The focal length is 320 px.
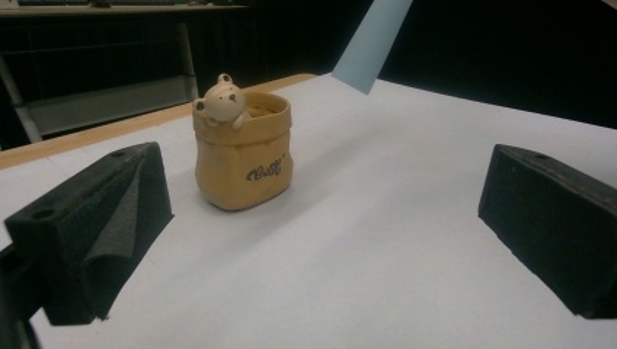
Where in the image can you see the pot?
(243,149)

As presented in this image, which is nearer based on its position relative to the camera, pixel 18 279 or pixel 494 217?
pixel 18 279

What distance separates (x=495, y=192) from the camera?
9.9cm

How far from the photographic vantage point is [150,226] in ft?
0.299

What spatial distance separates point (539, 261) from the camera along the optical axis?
85 mm

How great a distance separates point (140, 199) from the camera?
3.42 inches

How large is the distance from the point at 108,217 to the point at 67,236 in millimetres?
11

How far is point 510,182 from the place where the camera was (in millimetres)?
92

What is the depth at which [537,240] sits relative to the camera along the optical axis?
8.5cm

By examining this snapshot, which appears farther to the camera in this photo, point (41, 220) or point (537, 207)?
point (537, 207)

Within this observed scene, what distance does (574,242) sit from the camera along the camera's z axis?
0.253ft

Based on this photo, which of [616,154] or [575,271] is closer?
[575,271]

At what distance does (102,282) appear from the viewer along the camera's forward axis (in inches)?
2.88

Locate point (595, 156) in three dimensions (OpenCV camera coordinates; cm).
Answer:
(48.1, -3.1, 52.5)

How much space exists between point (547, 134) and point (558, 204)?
659mm

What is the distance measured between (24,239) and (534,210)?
0.398ft

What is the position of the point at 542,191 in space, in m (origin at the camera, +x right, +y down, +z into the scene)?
(0.063, 0.004, 0.084)
